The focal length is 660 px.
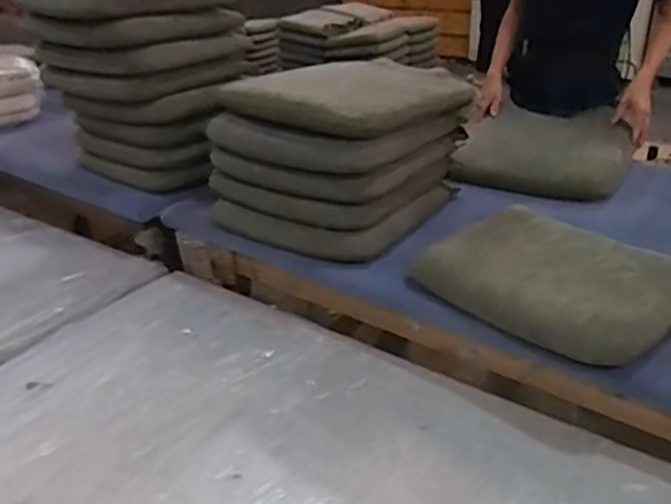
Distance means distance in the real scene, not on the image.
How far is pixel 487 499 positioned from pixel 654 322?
0.380 metres

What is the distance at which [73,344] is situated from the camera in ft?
4.540

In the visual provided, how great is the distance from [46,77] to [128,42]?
1.186 ft

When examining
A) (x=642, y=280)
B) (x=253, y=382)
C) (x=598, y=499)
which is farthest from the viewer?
(x=253, y=382)

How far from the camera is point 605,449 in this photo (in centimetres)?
106.2

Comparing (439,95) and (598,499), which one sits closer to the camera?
(598,499)

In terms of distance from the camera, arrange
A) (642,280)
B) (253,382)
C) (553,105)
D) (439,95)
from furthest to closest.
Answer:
(553,105) → (439,95) → (253,382) → (642,280)

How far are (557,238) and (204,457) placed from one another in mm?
760

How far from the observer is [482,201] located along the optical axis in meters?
1.575

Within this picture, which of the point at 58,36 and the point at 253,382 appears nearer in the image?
the point at 253,382

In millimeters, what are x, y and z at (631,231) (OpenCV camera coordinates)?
(649, -44, 1450)

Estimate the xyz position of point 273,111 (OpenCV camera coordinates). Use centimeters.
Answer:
(-12.6, -28.4, 133.8)

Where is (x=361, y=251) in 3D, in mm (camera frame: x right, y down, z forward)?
(54, -1, 1378)

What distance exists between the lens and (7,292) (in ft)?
5.194

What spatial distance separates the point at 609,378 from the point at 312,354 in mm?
545

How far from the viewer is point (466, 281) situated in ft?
3.748

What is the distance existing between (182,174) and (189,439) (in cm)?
79.6

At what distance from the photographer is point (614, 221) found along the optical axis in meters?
1.489

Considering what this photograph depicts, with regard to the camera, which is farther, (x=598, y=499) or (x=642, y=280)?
(x=642, y=280)

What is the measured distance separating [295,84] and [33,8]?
2.367ft

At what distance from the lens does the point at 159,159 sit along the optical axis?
1716 millimetres

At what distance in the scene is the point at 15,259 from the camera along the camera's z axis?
176.8 centimetres

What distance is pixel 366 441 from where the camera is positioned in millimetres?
1103
